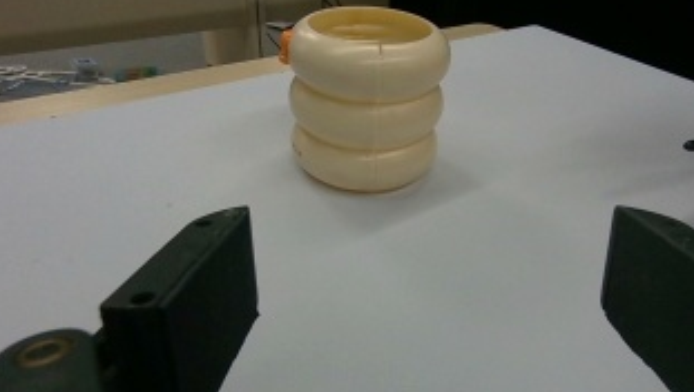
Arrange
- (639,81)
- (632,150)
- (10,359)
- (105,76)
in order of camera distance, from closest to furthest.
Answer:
1. (10,359)
2. (632,150)
3. (639,81)
4. (105,76)

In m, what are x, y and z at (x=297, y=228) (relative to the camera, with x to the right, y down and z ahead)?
(-0.029, 0.019, 0.296)

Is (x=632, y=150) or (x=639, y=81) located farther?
(x=639, y=81)

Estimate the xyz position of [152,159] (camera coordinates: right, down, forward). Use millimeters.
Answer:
(-136, -26, 356)

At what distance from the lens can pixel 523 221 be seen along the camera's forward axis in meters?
0.305

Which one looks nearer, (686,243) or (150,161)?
(686,243)

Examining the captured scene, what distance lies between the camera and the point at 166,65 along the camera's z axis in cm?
193.1

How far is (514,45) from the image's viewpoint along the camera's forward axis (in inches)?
23.60

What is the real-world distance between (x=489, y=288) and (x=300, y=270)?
104 millimetres

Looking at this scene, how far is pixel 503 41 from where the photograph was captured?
2.017ft

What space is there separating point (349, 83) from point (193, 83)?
0.288 metres

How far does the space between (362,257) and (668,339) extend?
203mm

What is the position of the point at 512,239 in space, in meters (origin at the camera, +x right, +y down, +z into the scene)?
(0.102, 0.027, 0.291)

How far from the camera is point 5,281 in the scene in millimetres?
257

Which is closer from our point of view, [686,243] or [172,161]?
[686,243]

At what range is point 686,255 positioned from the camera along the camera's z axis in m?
0.075

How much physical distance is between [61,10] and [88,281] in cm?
152.3

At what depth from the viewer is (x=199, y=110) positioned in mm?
421

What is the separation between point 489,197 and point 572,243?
0.209 ft

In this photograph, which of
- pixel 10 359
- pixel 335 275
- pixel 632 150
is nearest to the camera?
pixel 10 359

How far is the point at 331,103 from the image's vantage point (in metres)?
0.294

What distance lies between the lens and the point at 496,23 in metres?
1.358

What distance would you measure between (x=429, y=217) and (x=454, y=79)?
241 millimetres
